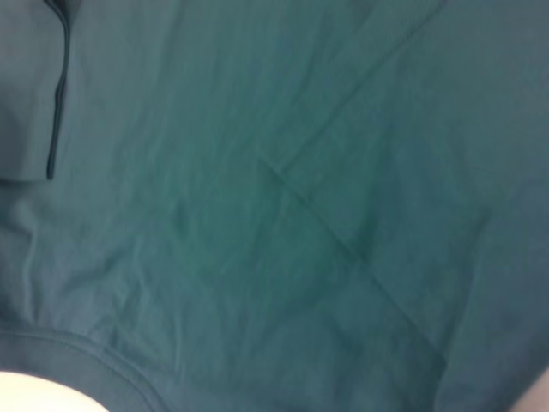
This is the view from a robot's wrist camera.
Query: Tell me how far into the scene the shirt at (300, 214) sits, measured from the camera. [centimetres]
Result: Approximately 24.4 centimetres.
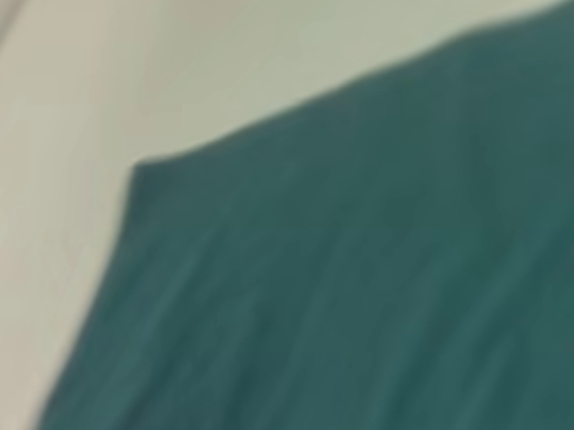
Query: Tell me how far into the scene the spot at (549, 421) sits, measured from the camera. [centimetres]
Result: Approximately 40.4 centimetres.
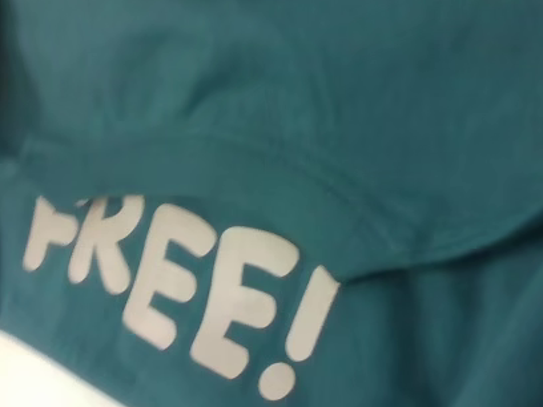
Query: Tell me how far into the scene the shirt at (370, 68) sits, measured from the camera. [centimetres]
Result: Approximately 28.5 centimetres.
